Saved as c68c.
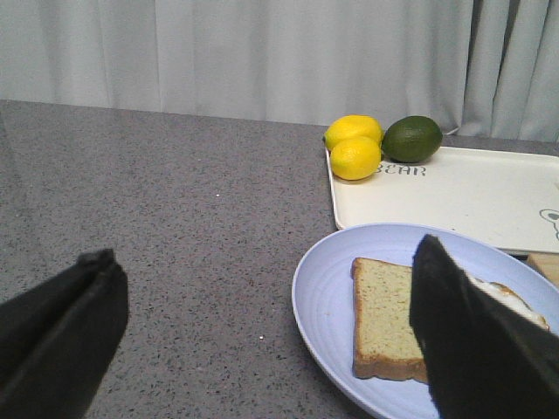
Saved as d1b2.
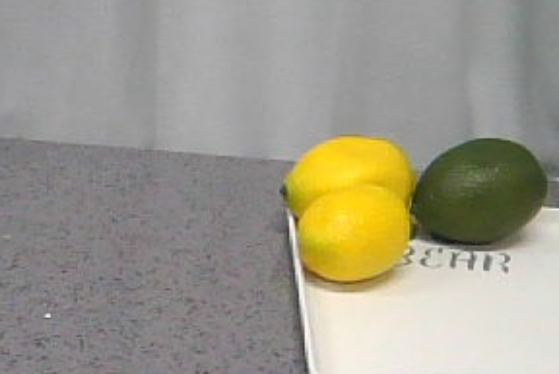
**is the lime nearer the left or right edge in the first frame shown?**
right

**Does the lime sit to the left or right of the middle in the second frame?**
right

